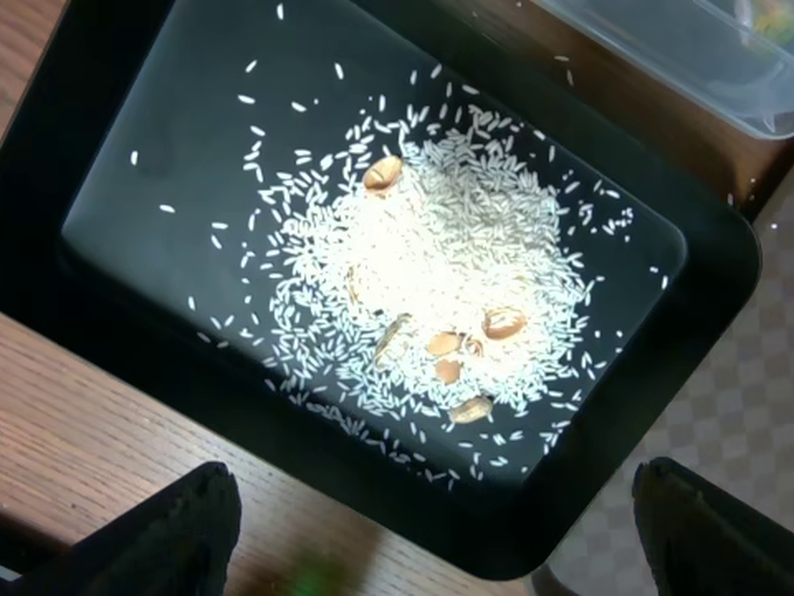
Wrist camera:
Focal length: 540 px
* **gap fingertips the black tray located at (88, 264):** 22.0cm
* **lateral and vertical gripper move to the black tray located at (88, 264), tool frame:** 15.6cm left; 2.0cm down
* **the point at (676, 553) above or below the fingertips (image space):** below
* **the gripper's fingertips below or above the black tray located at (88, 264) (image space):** below
